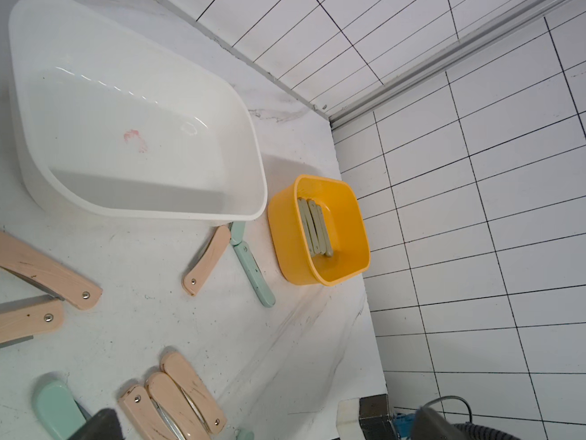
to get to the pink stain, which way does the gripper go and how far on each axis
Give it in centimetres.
Left 13.4 cm / up 4.8 cm / forward 27.5 cm

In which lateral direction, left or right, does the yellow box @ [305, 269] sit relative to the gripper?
Right

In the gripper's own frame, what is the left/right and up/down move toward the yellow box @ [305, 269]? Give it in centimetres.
Right 6.7 cm / down 13.1 cm

